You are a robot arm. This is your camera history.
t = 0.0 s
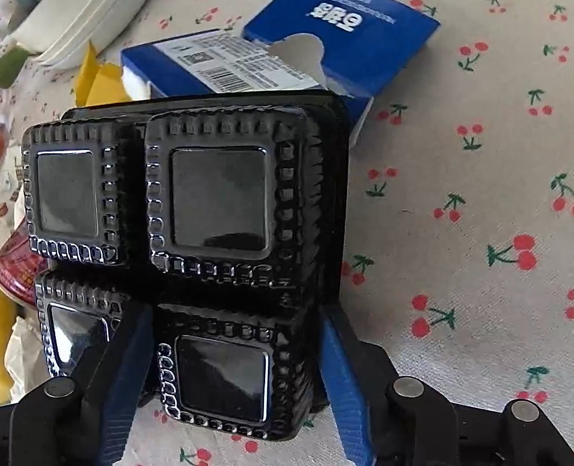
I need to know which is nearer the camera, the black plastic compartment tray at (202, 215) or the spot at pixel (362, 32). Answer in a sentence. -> Between the spot at pixel (362, 32) and the black plastic compartment tray at (202, 215), the nearer to the camera turns out to be the black plastic compartment tray at (202, 215).
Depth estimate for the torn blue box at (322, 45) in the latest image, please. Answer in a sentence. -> Seen from the camera, the torn blue box at (322, 45) in the latest image lies at a depth of 5.8 inches.
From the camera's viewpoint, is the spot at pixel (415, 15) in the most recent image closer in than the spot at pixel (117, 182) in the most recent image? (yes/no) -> No
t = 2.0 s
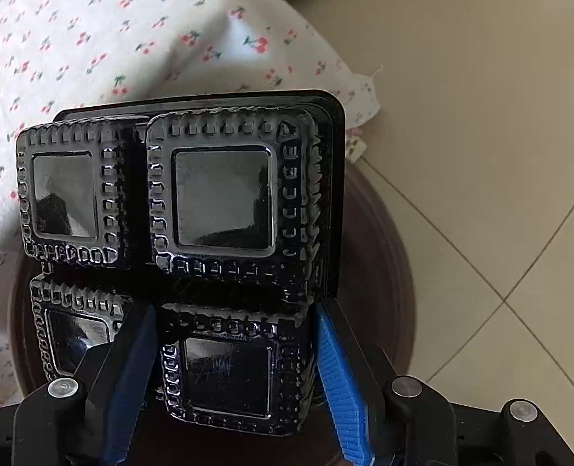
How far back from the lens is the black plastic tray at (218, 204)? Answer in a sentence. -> Relative to the camera, the black plastic tray at (218, 204) sits at a depth of 3.6 inches.
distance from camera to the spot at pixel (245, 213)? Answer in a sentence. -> The estimated depth of the spot at pixel (245, 213) from the camera is 3.6 inches.
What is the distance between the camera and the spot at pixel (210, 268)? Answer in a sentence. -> From where the picture was taken, the spot at pixel (210, 268) is about 3.8 inches away.
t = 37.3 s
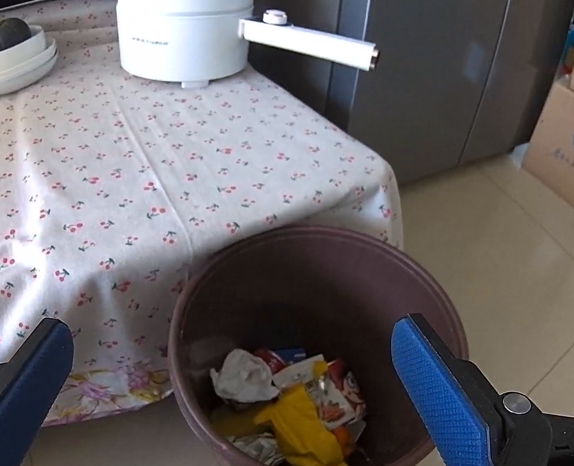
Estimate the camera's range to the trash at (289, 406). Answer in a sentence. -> By my estimate, the trash at (289, 406) is 17.2 inches from the camera.
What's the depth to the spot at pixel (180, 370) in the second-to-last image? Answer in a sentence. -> Looking through the camera, the spot at pixel (180, 370) in the second-to-last image is about 4.2 inches away.
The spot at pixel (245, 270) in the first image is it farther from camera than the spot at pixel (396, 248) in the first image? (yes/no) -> No
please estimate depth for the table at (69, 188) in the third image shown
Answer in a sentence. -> The camera is separated from the table at (69, 188) in the third image shown by 13.9 inches.
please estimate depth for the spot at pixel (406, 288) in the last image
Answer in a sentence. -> The depth at the spot at pixel (406, 288) in the last image is 15.7 inches.
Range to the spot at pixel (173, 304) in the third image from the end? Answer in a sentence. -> The distance between the lens and the spot at pixel (173, 304) in the third image from the end is 4.0 inches.
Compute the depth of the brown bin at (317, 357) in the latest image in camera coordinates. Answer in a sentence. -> The camera is separated from the brown bin at (317, 357) in the latest image by 19.3 inches.
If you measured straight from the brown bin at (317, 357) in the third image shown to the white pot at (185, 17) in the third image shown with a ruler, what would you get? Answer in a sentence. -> The Euclidean distance from the brown bin at (317, 357) in the third image shown to the white pot at (185, 17) in the third image shown measures 19.7 inches.
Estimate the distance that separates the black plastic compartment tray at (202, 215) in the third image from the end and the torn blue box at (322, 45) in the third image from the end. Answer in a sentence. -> As the crow flies, the black plastic compartment tray at (202, 215) in the third image from the end to the torn blue box at (322, 45) in the third image from the end is 3.8 inches.
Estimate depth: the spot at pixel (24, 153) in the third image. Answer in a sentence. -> The camera is separated from the spot at pixel (24, 153) in the third image by 15.3 inches.
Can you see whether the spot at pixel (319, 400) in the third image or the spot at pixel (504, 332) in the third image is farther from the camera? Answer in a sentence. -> Between the spot at pixel (504, 332) in the third image and the spot at pixel (319, 400) in the third image, the one that lies farther from the camera is the spot at pixel (504, 332) in the third image.
